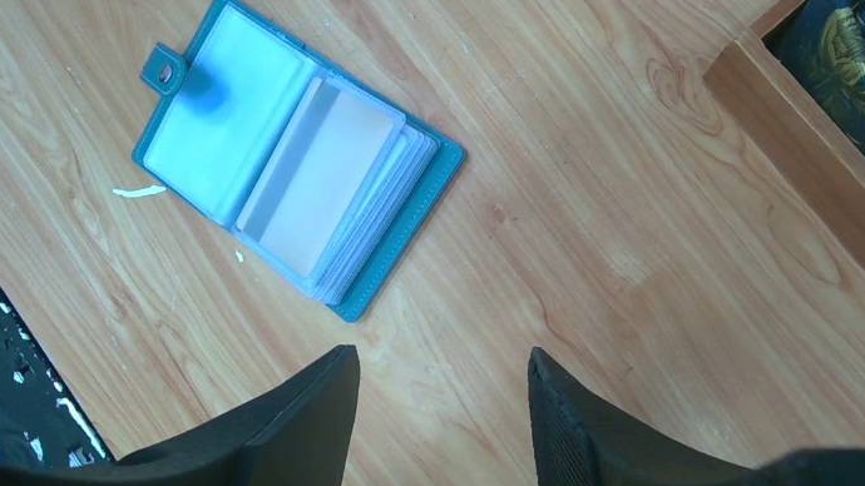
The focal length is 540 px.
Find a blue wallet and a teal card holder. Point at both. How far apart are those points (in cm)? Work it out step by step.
Blue wallet: at (255, 93), depth ~ 27.3 cm
Teal card holder: at (166, 68), depth ~ 26.1 cm
Gap in the image plane ~ 4.0 cm
Depth gap = 27.3 - 26.1 = 1.2 cm
Total distance = sqrt(gap in the image plane**2 + depth gap**2) = sqrt(4.0**2 + 1.2**2) = 4.2 cm
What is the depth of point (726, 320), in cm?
24.7
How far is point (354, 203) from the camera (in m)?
0.252
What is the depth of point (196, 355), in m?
0.298
